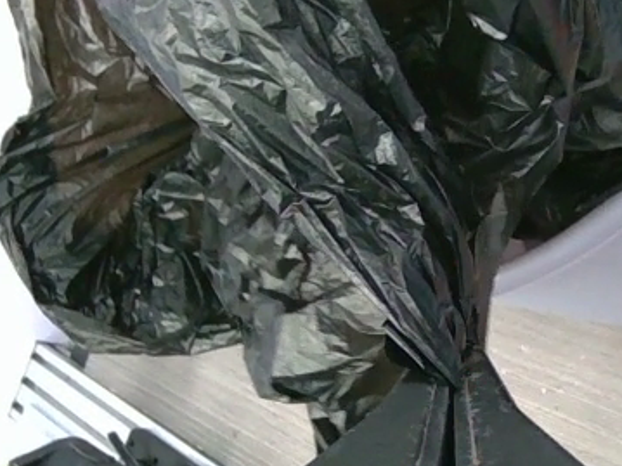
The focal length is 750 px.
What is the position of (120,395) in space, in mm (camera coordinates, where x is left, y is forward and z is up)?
(187, 805, -166)

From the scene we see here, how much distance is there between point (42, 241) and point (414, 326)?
19.3 cm

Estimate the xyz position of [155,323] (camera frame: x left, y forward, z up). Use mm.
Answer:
(51, 271, -31)

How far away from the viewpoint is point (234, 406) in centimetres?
69.4

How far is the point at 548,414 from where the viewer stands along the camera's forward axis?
492 mm

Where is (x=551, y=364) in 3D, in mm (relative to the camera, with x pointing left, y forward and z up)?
(-168, 500, -92)

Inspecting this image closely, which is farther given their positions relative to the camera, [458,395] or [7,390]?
[7,390]

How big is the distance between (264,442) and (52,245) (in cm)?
42.3

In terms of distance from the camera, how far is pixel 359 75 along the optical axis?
0.14m

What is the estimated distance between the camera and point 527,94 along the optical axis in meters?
0.16

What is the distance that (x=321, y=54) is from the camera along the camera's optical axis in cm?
13.4

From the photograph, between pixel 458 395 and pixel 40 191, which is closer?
pixel 458 395

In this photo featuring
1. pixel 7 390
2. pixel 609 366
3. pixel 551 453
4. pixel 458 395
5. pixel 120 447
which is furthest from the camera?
pixel 7 390

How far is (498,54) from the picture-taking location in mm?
159

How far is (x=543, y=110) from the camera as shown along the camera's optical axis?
160 millimetres

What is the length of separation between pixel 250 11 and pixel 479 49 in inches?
2.06

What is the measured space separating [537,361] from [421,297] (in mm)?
418

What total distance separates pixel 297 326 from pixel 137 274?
124mm

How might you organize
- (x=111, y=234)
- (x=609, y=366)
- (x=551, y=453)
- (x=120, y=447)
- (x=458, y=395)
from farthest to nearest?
(x=120, y=447) → (x=609, y=366) → (x=111, y=234) → (x=458, y=395) → (x=551, y=453)

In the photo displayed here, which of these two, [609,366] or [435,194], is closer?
[435,194]

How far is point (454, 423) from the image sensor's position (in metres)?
0.10

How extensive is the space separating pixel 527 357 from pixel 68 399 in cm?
53.8

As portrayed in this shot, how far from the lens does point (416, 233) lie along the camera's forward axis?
12.6 centimetres
